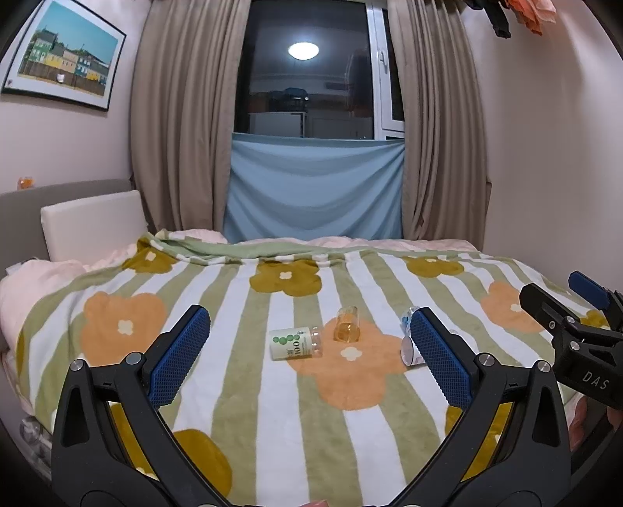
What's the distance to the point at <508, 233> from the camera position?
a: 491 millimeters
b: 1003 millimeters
b
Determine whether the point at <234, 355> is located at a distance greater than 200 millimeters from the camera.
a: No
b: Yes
b
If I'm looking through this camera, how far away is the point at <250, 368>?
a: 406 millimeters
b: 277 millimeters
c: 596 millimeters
a
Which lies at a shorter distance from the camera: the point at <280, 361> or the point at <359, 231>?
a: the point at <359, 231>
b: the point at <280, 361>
b
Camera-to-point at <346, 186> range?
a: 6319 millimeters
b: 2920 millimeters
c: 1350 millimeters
c
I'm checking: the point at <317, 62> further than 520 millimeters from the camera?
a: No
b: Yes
b
